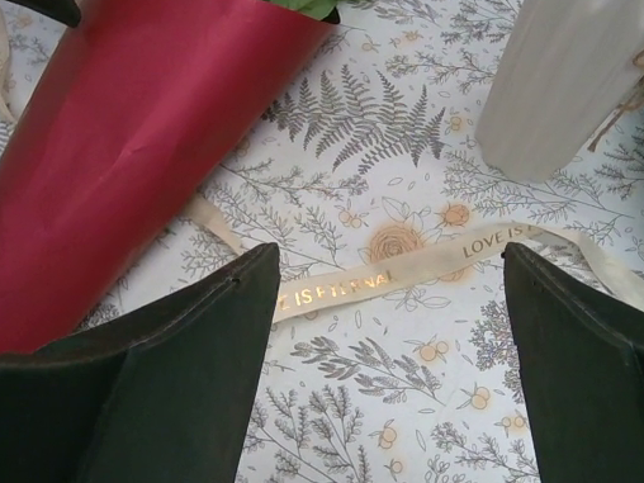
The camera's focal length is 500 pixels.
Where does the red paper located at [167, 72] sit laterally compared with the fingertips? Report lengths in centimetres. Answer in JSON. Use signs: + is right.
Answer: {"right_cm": -14.9}
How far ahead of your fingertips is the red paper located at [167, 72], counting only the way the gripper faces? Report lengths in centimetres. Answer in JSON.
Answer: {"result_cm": 18.7}
